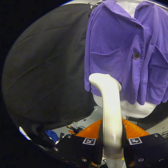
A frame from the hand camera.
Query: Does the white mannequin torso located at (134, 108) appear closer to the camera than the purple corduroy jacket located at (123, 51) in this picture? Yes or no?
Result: no
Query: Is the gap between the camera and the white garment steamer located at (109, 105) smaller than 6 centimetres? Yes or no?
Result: no
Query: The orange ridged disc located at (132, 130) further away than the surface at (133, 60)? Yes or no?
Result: no
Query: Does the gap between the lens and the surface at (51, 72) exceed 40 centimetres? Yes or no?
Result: yes
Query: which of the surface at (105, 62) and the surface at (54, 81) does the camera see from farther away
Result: surface at (54, 81)
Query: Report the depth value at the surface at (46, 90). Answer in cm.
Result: 81.1
